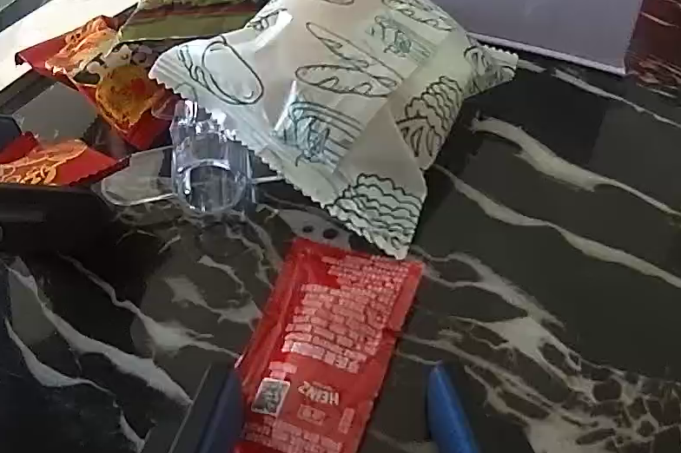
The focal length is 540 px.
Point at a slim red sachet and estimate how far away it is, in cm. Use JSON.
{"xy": [312, 370], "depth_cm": 13.2}
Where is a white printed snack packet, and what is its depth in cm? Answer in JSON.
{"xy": [346, 84], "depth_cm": 13.6}
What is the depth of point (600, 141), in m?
0.181
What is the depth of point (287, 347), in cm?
13.6
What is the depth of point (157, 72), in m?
0.143
